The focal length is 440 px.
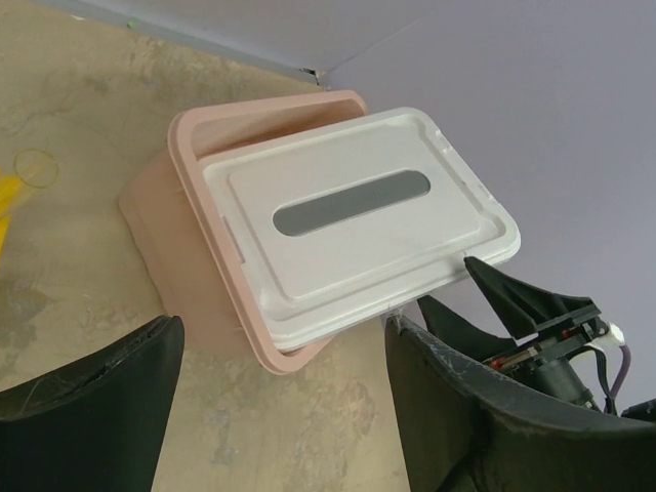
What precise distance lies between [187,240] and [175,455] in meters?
0.21

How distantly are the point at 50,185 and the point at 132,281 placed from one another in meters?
0.11

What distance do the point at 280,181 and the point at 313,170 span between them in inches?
1.43

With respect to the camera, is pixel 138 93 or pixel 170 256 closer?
pixel 170 256

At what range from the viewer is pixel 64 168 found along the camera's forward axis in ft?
1.23

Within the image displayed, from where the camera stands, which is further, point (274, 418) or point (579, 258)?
point (579, 258)

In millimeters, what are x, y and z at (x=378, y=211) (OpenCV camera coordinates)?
(46, -31, 404)

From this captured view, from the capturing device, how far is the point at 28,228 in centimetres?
34.1

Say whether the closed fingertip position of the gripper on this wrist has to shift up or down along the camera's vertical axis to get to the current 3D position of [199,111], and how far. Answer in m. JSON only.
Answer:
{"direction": "up", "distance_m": 0.125}

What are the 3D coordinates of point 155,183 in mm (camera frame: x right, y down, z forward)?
(-138, -49, 344)

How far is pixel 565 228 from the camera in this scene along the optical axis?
0.58 metres

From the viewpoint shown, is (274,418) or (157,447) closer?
(157,447)

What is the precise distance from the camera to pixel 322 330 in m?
0.34

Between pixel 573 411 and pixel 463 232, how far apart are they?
1.169 feet

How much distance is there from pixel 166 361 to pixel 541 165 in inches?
22.84

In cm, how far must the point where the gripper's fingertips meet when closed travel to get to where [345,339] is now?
50.6

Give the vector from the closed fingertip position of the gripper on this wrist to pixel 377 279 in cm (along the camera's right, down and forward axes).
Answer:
(5.6, 0.1, 22.3)

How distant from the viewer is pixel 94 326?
0.37m

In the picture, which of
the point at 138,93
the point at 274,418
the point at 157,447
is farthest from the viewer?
the point at 274,418

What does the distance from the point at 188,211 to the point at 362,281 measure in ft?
0.49

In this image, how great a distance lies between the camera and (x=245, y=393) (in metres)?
0.48

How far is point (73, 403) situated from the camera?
7.5 cm

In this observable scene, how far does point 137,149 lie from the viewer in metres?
0.44

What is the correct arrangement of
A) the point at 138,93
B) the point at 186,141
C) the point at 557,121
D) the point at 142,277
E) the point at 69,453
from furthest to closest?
1. the point at 557,121
2. the point at 138,93
3. the point at 142,277
4. the point at 186,141
5. the point at 69,453

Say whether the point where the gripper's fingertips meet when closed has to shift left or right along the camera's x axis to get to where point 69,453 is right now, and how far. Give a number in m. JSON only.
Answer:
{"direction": "left", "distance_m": 0.030}

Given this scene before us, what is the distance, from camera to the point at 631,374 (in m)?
0.55

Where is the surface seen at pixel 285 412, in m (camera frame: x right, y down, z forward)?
(-0.051, 0.198, 0.518)
